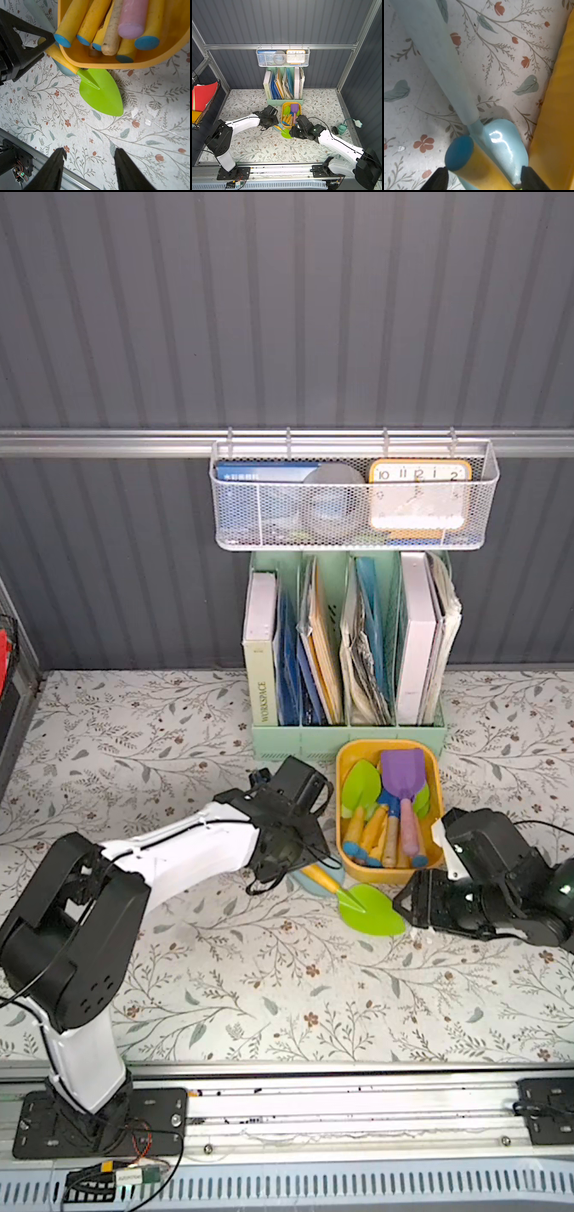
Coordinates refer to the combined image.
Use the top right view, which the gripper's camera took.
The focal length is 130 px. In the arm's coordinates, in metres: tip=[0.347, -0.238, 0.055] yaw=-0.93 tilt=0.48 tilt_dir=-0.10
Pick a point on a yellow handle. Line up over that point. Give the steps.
Yellow handle: at (484, 174)
Spot straight below the gripper: (482, 173)
Gap right in the image ≈ 0.001 m
Gap up in the image ≈ 0.000 m
Image right, in the arm's axes = (cos(yaw), sin(yaw)) = (cos(-0.93), sin(-0.93)) = (0.598, -0.802)
Image up, in the arm's axes = (-sin(yaw), cos(yaw)) = (0.802, 0.598)
Move = gap right · image right + gap up · image up = 0.001 · (0.598, -0.802) + 0.000 · (0.802, 0.598) = (0.001, -0.001) m
Goal = tip + move = (0.347, -0.238) + (0.001, -0.001) = (0.348, -0.239) m
Length of the move = √(0.001² + (-0.001)²) = 0.001 m
Lined up before moving (within 0.02 m)? 0.001 < 0.02, so yes
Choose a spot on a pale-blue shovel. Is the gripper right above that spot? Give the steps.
Pale-blue shovel: at (500, 145)
Spot straight below the gripper: (482, 173)
Gap right in the image ≈ 0.029 m
Gap up in the image ≈ 0.005 m
Image right, in the arm's axes = (cos(yaw), sin(yaw)) = (cos(-0.93), sin(-0.93)) = (0.598, -0.802)
Image up, in the arm's axes = (-sin(yaw), cos(yaw)) = (0.802, 0.598)
Move = gap right · image right + gap up · image up = 0.029 · (0.598, -0.802) + 0.005 · (0.802, 0.598) = (0.021, -0.020) m
Goal = tip + move = (0.347, -0.238) + (0.021, -0.020) = (0.368, -0.258) m
Length of the move = √(0.021² + (-0.020)²) = 0.029 m
Lined up (within 0.02 m)? 0.029 ≥ 0.02, so no
